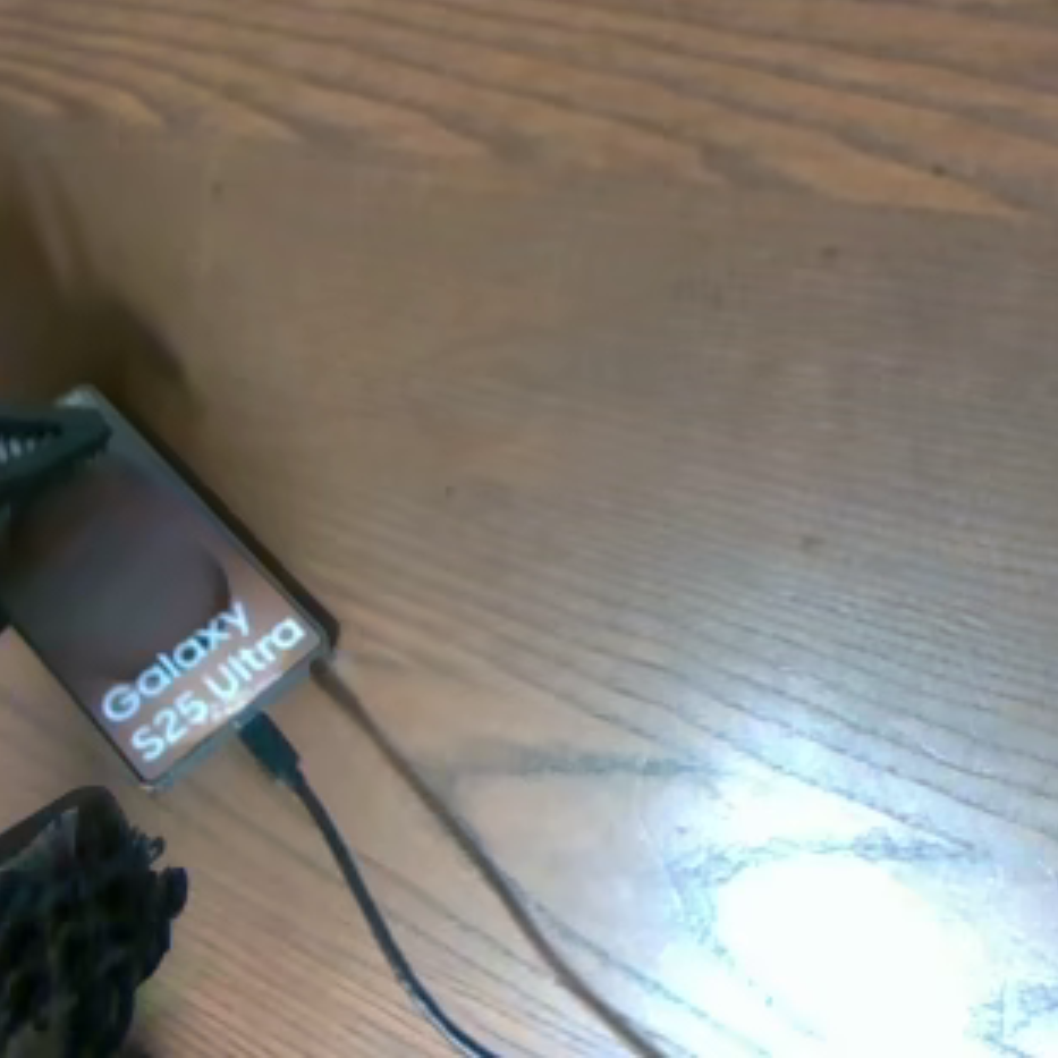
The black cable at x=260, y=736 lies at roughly 0.412 metres from the camera.
